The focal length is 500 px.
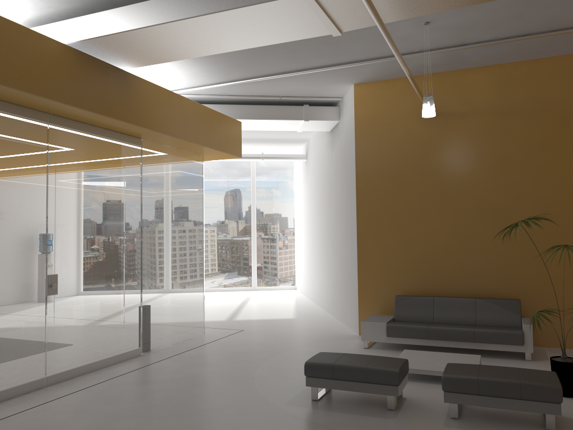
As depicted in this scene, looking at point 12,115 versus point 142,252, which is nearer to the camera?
point 12,115

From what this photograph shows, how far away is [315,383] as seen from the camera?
5.23 meters

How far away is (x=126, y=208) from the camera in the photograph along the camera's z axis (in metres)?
7.29

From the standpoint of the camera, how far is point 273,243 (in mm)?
16779

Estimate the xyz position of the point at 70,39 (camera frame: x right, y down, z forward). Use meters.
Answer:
(-2.53, -2.06, 5.83)

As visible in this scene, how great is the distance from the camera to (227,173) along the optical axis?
1672 centimetres

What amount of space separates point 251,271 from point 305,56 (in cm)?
1013

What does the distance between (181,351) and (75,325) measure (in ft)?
6.00

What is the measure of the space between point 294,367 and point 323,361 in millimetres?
1475

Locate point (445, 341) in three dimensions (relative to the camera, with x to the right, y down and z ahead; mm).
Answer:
(2314, 1834, 7212)

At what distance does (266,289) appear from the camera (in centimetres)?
1663

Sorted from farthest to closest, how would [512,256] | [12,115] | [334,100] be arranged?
[334,100] > [512,256] > [12,115]

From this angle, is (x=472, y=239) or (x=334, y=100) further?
(x=334, y=100)

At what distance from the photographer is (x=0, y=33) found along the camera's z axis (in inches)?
195

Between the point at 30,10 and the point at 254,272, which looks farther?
the point at 254,272

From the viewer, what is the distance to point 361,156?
8885 millimetres

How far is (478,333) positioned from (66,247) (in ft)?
18.6

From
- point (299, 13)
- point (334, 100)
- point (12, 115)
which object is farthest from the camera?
point (334, 100)

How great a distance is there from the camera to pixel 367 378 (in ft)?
16.4

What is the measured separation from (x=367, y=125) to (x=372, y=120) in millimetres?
124

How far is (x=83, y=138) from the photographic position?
6562 mm

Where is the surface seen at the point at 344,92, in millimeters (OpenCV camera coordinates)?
(1105, -2344, 9472)

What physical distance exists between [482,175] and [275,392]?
16.1 ft
